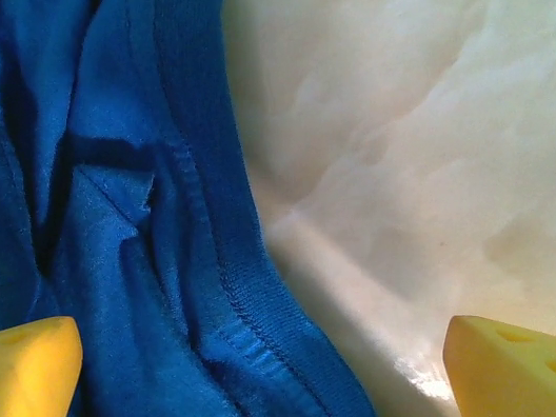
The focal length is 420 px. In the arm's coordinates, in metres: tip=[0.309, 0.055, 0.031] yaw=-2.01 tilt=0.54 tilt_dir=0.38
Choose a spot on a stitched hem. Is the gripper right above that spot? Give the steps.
Stitched hem: pixel (230, 273)
Going straight down, the gripper lands at: (284, 314)
Error right in the picture ≈ -0.015 m
Error up in the picture ≈ 0.010 m
Picture right, in the arm's axes = (cos(yaw), sin(yaw)) = (cos(-2.01), sin(-2.01)) = (-0.425, -0.905)
Picture up, in the arm's axes = (-sin(yaw), cos(yaw)) = (0.905, -0.425)
Move = error right × picture right + error up × picture up = -0.015 × (-0.425, -0.905) + 0.010 × (0.905, -0.425) = (0.015, 0.009) m
Goal = tip + move = (0.309, 0.055) + (0.015, 0.009) = (0.324, 0.064) m
Distance to move = √(0.015² + 0.009²) = 0.017 m
Lined up (within 0.02 m)? 0.017 < 0.02, so yes
